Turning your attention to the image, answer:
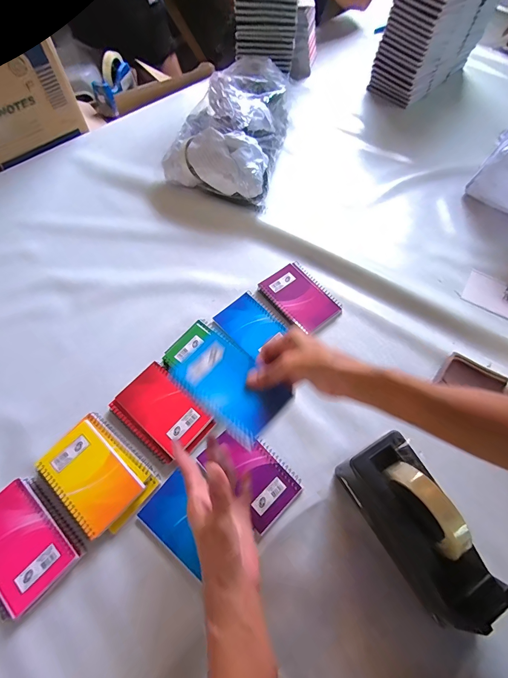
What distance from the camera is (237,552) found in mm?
299

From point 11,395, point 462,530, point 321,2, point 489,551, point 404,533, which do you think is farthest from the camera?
point 321,2

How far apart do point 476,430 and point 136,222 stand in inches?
25.83

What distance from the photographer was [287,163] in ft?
3.012

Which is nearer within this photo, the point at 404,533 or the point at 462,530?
the point at 462,530

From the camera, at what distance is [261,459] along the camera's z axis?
0.474 metres

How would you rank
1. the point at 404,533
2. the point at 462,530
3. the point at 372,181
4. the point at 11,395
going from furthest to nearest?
the point at 372,181
the point at 11,395
the point at 404,533
the point at 462,530

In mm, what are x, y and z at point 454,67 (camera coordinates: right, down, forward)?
(557, -755, 933)

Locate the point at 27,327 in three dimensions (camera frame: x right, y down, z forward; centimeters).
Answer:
(-37.8, -2.0, 55.9)

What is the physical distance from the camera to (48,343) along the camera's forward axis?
550mm

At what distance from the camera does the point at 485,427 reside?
0.313 metres

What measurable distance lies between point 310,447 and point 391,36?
1006mm

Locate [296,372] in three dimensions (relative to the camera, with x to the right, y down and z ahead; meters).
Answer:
(0.045, 0.036, 0.357)

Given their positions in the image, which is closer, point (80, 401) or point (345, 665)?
point (345, 665)

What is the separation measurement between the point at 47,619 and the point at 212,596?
26.3cm

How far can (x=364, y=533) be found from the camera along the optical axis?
445 millimetres

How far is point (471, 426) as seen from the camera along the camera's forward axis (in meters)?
0.319

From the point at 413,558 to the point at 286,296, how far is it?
0.409 meters

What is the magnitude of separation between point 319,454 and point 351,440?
55 millimetres

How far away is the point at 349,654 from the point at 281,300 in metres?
0.486

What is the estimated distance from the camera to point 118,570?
416 mm

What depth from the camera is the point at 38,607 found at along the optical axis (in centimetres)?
39.9

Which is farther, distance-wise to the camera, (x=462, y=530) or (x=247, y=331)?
(x=247, y=331)
